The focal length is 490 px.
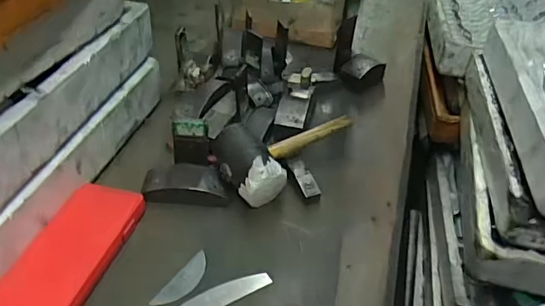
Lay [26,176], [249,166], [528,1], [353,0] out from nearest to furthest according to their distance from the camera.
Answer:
[26,176] < [249,166] < [353,0] < [528,1]

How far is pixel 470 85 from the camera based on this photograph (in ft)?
3.881

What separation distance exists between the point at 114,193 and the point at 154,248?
0.361 ft

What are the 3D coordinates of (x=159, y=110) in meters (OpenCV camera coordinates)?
(-0.203, -0.075, 0.890)

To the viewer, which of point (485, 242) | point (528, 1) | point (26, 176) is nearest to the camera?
point (26, 176)

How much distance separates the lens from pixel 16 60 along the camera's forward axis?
57.2 cm

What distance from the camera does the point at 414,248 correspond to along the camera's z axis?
1.482 metres

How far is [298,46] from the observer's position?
1169 millimetres

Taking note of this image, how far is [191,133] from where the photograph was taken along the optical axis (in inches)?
27.80

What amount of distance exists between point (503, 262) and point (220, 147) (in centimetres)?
50.5

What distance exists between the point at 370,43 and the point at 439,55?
0.233 metres

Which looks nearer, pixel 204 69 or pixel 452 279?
pixel 204 69

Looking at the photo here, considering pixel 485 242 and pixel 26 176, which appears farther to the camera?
pixel 485 242

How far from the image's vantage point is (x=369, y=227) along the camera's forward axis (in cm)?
73.2

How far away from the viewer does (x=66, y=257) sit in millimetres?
617

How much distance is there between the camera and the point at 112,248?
0.637 metres

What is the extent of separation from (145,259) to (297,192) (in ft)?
0.835

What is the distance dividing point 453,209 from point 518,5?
76.6 centimetres

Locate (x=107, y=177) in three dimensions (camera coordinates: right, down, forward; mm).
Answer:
(-257, 39, 769)

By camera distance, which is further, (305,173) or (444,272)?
(444,272)

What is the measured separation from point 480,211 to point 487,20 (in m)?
0.818

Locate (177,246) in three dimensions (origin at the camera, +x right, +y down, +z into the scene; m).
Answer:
(-0.144, 0.143, 0.748)

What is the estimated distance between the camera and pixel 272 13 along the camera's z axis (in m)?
1.092
